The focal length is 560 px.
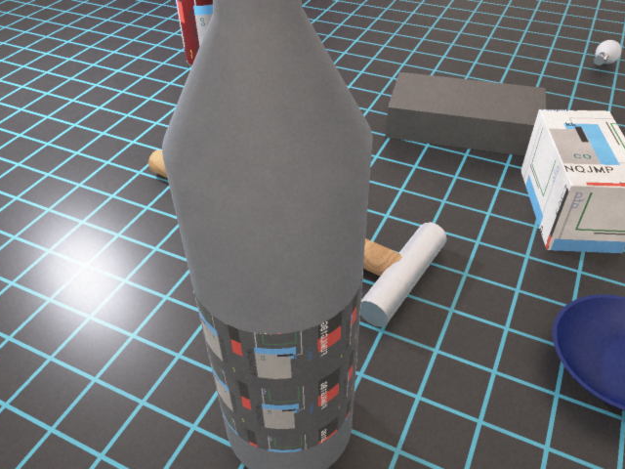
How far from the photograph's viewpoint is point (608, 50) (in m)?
0.755

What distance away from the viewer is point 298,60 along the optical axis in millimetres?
197

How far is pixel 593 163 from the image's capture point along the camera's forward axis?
0.485 metres

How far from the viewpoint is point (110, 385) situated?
41.7 cm

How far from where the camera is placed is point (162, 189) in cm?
58.8

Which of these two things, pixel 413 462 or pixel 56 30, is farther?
pixel 56 30

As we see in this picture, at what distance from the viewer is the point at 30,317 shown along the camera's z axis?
46.5 cm

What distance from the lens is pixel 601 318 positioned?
44.6 centimetres

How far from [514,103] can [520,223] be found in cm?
16.0

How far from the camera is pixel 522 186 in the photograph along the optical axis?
584mm

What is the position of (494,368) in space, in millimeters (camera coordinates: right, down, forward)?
(136, 100, 424)

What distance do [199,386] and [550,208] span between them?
0.339 metres

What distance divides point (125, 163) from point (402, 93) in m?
0.321

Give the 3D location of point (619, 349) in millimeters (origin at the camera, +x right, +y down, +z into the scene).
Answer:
(233, 87, 431)

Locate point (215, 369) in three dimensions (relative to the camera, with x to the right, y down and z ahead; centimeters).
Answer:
(-5.4, 7.5, 31.2)

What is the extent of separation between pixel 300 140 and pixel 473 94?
1.618 feet

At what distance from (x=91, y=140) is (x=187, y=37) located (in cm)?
20.3

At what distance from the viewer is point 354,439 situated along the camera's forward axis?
0.384 meters

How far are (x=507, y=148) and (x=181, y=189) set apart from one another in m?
0.487
